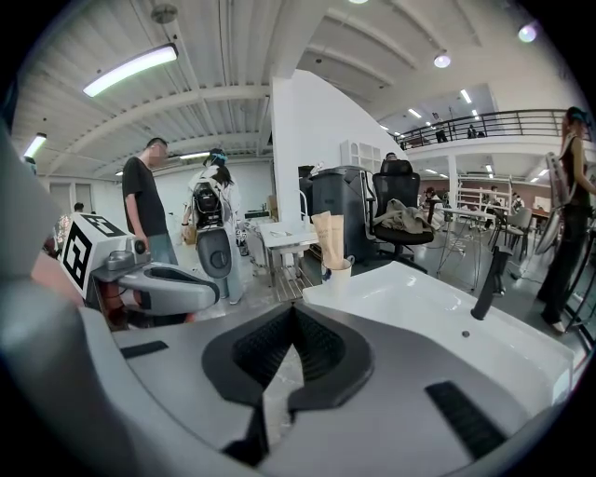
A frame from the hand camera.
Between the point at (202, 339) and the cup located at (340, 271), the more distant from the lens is the cup located at (340, 271).
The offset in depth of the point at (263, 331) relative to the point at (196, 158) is -139.8 inches.
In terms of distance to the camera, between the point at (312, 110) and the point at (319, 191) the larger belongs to the point at (312, 110).
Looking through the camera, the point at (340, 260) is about 14.0 inches away.
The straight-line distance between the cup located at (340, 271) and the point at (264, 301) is 54.1 inches.
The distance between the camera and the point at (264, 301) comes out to 57.4 inches.
